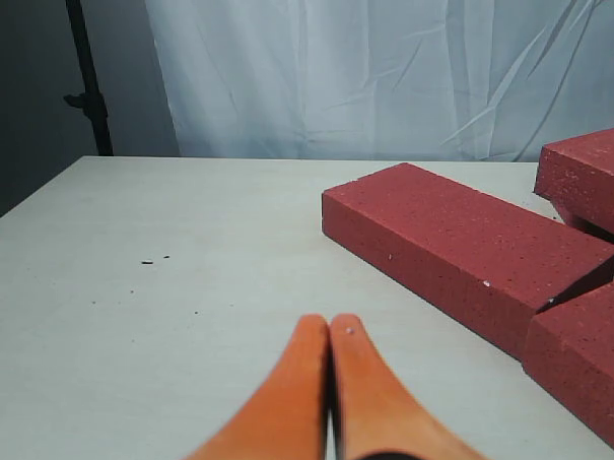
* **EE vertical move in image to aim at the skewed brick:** down
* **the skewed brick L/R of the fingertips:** right
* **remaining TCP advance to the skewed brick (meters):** 0.15
